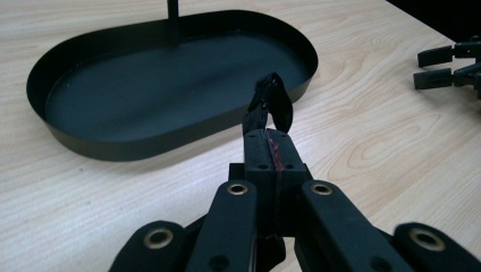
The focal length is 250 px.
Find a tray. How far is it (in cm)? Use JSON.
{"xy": [170, 85], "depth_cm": 26.4}
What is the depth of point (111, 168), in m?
0.201
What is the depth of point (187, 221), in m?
0.186
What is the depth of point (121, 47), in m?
0.277
